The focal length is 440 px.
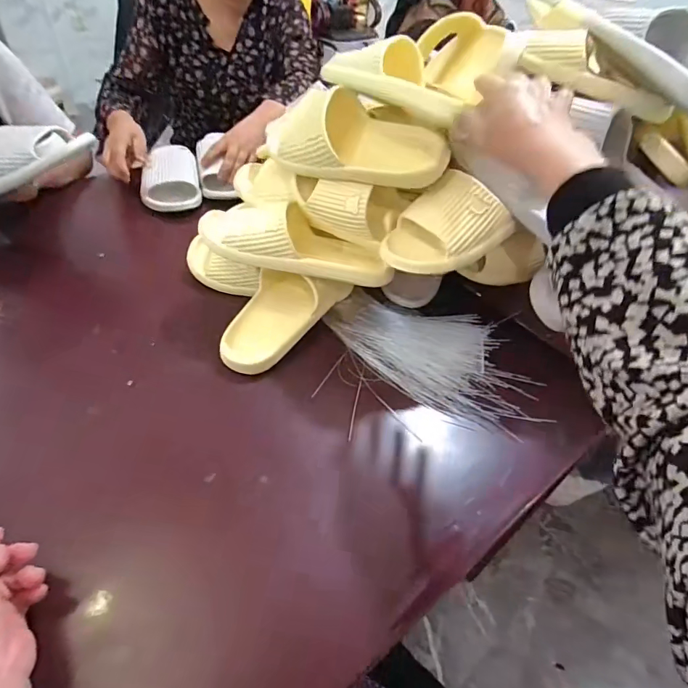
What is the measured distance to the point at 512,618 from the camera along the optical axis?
109.2 centimetres

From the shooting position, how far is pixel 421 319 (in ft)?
2.188

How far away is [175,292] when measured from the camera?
0.692 metres

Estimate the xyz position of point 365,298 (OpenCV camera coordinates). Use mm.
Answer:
(34, -72, 694)

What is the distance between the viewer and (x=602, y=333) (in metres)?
0.281

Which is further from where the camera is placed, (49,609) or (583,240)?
(49,609)

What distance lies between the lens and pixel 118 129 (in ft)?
2.829

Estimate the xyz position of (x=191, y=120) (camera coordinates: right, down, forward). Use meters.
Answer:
(-0.413, -0.606, 1.185)

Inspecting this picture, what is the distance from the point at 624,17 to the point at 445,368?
48.8cm

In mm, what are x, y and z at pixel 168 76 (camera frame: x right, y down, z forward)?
(-438, -668, 1095)

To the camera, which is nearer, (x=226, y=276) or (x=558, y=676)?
(x=226, y=276)

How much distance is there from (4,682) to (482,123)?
0.581m

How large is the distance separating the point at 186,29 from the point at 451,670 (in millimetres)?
1653

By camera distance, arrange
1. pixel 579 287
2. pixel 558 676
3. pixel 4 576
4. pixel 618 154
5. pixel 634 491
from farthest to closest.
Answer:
pixel 558 676
pixel 618 154
pixel 4 576
pixel 579 287
pixel 634 491

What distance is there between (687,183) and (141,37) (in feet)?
3.770

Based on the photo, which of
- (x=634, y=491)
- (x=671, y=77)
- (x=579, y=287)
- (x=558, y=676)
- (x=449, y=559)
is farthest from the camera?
(x=558, y=676)

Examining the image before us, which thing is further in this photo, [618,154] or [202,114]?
[202,114]

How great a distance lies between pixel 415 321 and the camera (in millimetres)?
664

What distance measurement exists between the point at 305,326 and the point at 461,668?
37.65 inches

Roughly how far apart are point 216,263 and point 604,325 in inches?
21.98

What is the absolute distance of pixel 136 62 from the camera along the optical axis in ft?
3.400

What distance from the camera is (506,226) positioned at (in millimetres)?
550

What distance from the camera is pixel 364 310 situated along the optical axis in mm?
676
